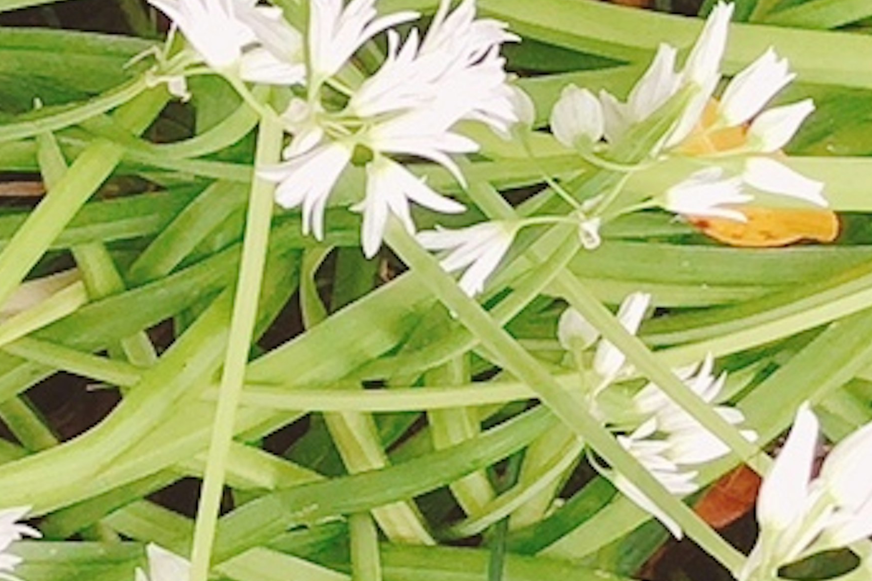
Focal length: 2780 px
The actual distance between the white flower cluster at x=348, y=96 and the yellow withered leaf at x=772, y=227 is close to 3.6 inches.
